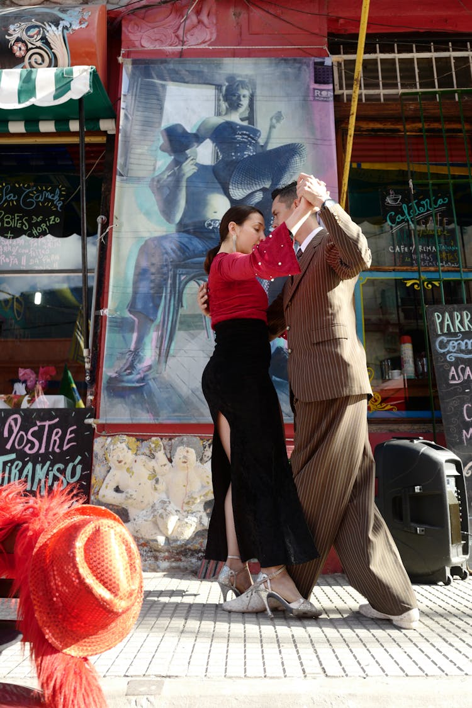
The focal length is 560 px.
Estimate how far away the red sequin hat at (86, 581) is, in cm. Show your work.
Edges: (86, 504), (86, 658)
Actual size ≈ 21.1 cm
Size in the image = 658 − 504 = 154 px
Distance from the camera = focal length × actual size / size in the image = 560 × 21.1 / 154 = 76.7 cm
